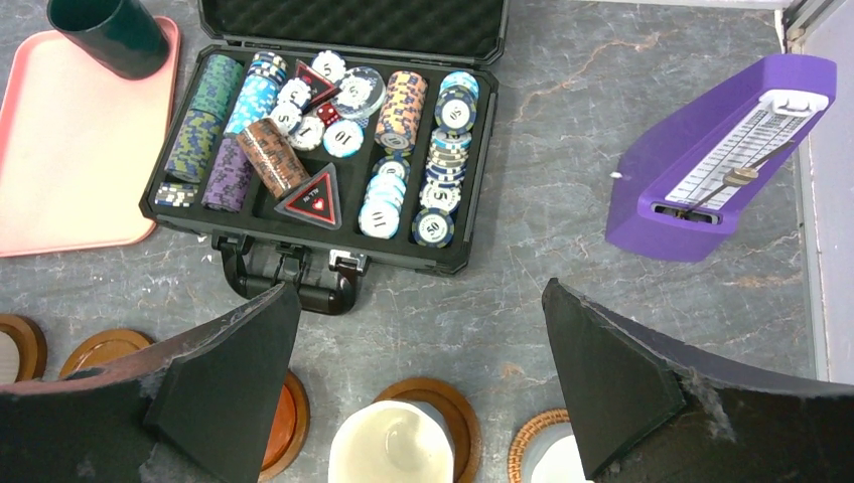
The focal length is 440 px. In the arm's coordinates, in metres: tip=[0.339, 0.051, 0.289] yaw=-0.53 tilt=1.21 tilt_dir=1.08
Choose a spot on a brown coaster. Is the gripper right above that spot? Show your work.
Brown coaster: pixel (425, 389)
Spot straight below the gripper: (452, 353)
Gap right in the picture ≈ -0.025 m
Gap up in the picture ≈ -0.033 m
Picture right, in the arm's axes = (cos(yaw), sin(yaw)) = (cos(-0.53), sin(-0.53)) = (0.863, -0.506)
Picture up, in the arm's axes = (-sin(yaw), cos(yaw)) = (0.506, 0.863)
Move = gap right × picture right + gap up × picture up = -0.025 × (0.863, -0.506) + (-0.033) × (0.506, 0.863) = (-0.038, -0.016) m
New position = tip + move = (0.339, 0.051) + (-0.038, -0.016) = (0.301, 0.035) m
Length of the move = √((-0.038)² + (-0.016)²) = 0.041 m
Lined up (within 0.02 m)? 0.041 ≥ 0.02, so no
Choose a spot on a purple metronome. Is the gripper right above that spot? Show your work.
Purple metronome: pixel (704, 160)
Spot straight below the gripper: (452, 353)
Gap right in the picture ≈ 0.189 m
Gap up in the picture ≈ 0.123 m
Picture right, in the arm's axes = (cos(yaw), sin(yaw)) = (cos(-0.53), sin(-0.53)) = (0.863, -0.506)
Picture up, in the arm's axes = (-sin(yaw), cos(yaw)) = (0.506, 0.863)
Move = gap right × picture right + gap up × picture up = 0.189 × (0.863, -0.506) + 0.123 × (0.506, 0.863) = (0.225, 0.011) m
New position = tip + move = (0.339, 0.051) + (0.225, 0.011) = (0.564, 0.062) m
Length of the move = √(0.225² + 0.011²) = 0.225 m
Lined up (within 0.02 m)? 0.225 ≥ 0.02, so no
